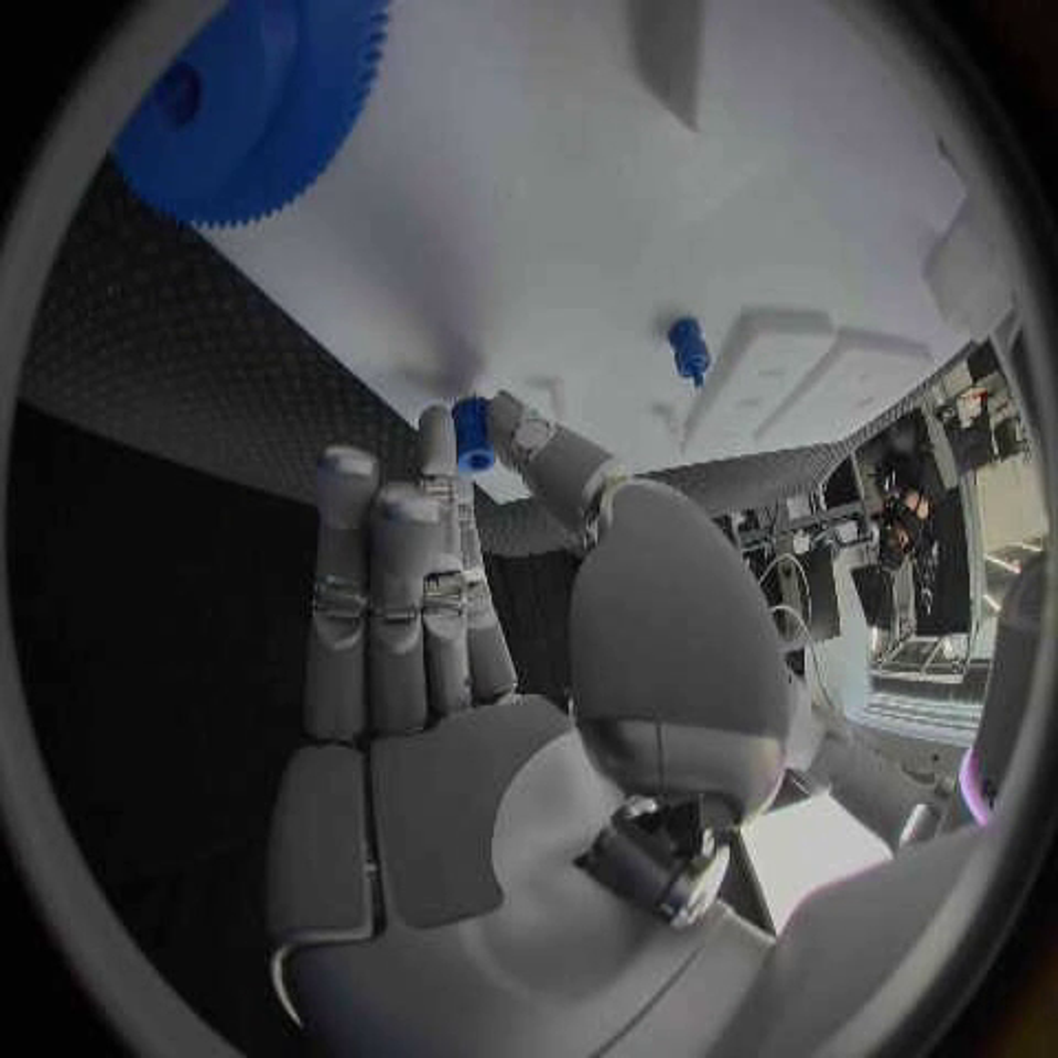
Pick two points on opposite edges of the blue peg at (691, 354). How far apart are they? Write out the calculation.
Actual size ≈ 2.3 cm
Opposite edges: (680, 319), (701, 386)
Size in the image = √((701 - 680)² + (386 - 319)²) = 70 px
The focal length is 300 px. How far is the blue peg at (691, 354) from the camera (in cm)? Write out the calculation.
Distance = focal length × actual size / size in the image = 300 × 2.3 / 70 = 9.9 cm
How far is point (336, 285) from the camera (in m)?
0.07
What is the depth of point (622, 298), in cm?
8.8
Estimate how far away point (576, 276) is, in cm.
8.0
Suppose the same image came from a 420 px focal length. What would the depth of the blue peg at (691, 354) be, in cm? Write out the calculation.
Distance = focal length × actual size / size in the image = 420 × 2.3 / 70 = 13.8 cm
